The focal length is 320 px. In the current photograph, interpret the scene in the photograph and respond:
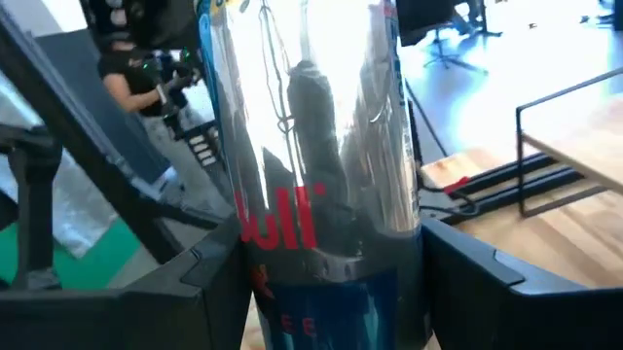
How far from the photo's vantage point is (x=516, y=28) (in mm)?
3684

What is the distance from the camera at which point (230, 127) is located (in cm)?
8.0

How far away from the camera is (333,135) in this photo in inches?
2.90

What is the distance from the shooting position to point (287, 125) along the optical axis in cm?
7.4

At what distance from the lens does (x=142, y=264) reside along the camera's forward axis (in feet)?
9.358

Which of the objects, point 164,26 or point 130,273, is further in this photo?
point 130,273

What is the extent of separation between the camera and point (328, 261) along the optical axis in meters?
0.075

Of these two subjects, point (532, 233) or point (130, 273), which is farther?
point (130, 273)

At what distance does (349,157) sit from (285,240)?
0.082 ft

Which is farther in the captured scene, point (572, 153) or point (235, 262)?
point (572, 153)

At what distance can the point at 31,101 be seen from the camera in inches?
13.48

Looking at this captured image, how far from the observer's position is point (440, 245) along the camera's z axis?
0.081 metres

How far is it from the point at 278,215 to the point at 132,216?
434 millimetres

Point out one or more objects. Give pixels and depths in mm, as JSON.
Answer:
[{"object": "can", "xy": [311, 166], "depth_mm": 74}]

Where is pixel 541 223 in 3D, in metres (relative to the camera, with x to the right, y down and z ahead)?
(0.341, 0.073, 0.464)

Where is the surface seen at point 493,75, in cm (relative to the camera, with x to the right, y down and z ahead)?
(172.0, -92.4, 296.8)

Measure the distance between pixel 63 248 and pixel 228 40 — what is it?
3.028m

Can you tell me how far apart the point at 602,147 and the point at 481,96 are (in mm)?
2684
